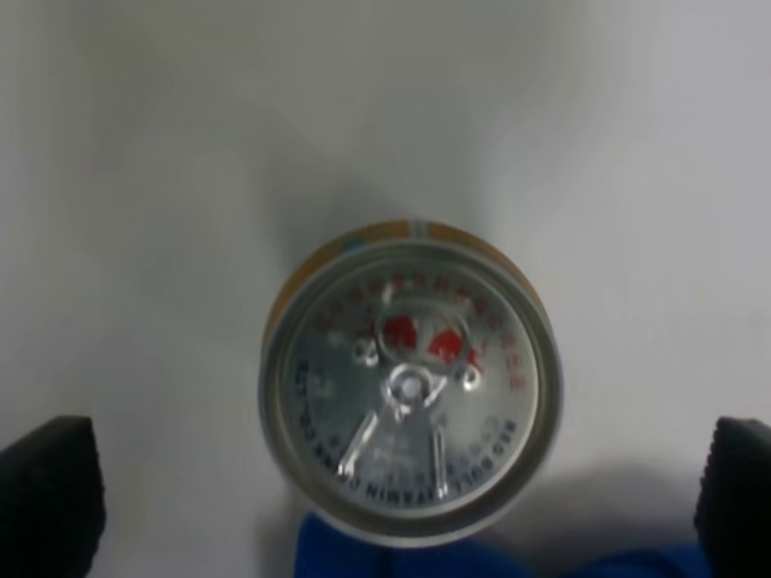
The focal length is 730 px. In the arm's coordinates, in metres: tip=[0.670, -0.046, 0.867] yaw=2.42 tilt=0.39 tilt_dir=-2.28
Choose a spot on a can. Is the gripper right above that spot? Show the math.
Can: pixel (411, 391)
Going straight down, the gripper lands at: (397, 444)
Error right in the image ~ 0.003 m
Error up in the image ~ 0.010 m
Image right, in the arm's axes = (cos(yaw), sin(yaw)) = (cos(2.42), sin(2.42)) = (-0.751, 0.661)
Image up, in the arm's axes = (-sin(yaw), cos(yaw)) = (-0.661, -0.751)
Move = error right * image right + error up * image up = 0.003 * (-0.751, 0.661) + 0.010 * (-0.661, -0.751) = (-0.009, -0.006) m
Target = tip + move = (0.670, -0.046) + (-0.009, -0.006) = (0.661, -0.052) m
Length of the move = sqrt((-0.009)**2 + (-0.006)**2) = 0.011 m
Lined up (within 0.02 m)? 0.011 < 0.02, so yes
